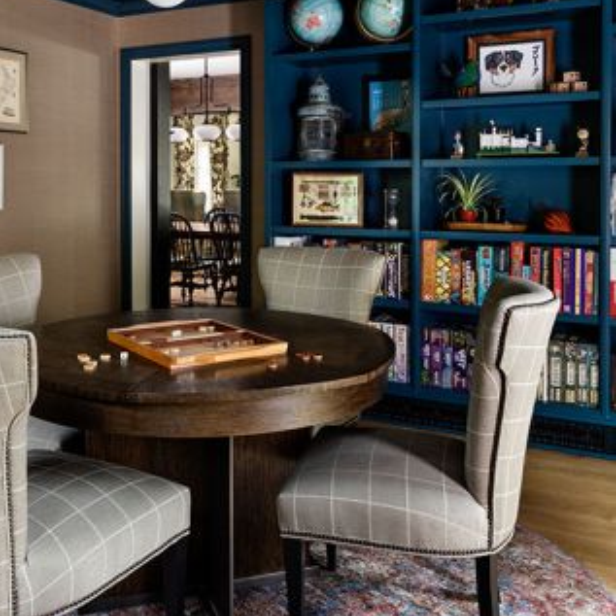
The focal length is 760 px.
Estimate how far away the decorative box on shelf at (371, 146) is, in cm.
376.4
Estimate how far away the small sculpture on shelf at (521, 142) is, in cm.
354.1
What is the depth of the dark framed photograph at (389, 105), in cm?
391.0
